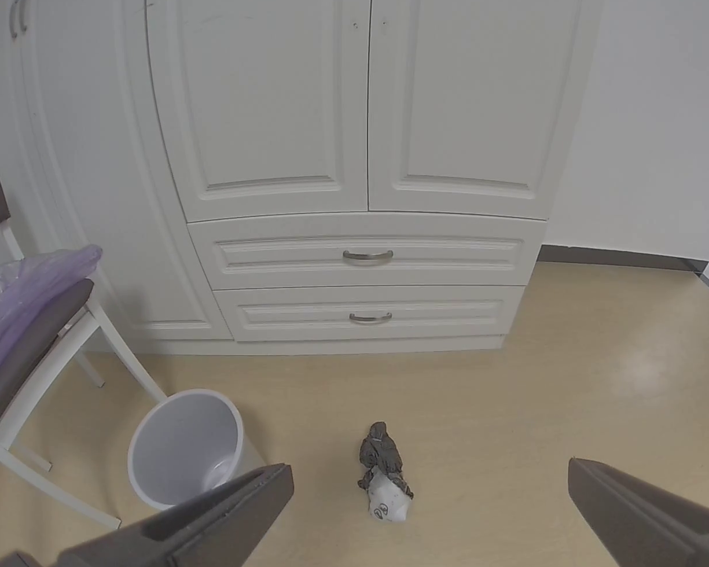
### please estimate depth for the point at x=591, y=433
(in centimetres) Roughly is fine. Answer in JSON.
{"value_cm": 57}

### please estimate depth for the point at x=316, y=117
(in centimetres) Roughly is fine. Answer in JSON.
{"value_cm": 51}

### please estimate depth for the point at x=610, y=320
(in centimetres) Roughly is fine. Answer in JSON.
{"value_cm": 90}

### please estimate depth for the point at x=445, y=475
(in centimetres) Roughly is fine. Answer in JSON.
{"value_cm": 56}

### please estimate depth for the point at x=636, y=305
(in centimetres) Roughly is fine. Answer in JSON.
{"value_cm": 96}

